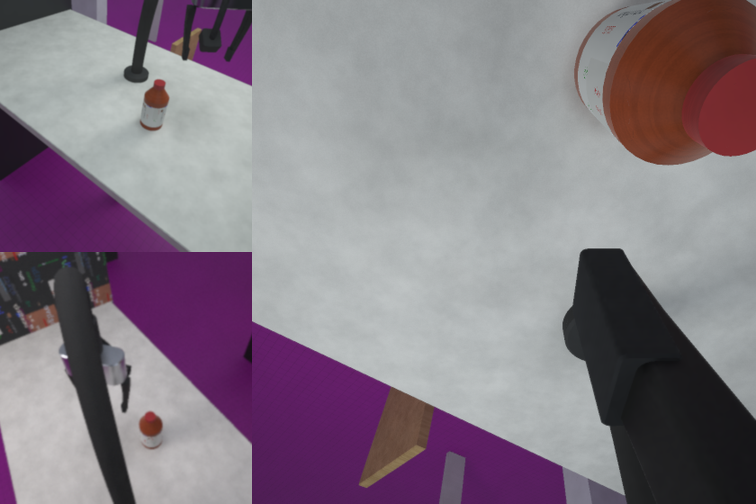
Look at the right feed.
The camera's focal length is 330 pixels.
Question: With respect to the gripper, is the bottle located on the left or on the right?
Answer: Right

Question: Would the bottle remain out ahead of the end effector after it moves 20 cm forward? Answer yes or no.
Answer: No

